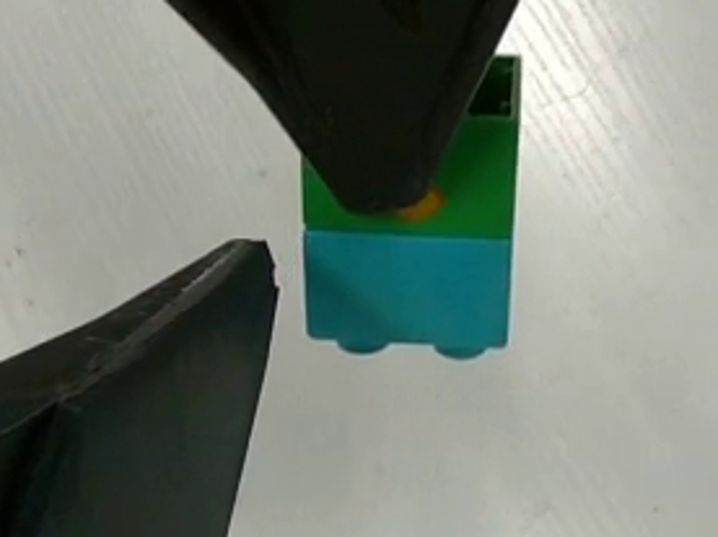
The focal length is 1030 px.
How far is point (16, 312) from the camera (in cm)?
29.3
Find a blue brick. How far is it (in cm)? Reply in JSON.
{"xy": [382, 291], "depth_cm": 15.5}
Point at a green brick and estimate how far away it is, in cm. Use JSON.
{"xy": [480, 164], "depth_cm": 15.0}
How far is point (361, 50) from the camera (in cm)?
12.6
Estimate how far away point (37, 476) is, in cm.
7.9
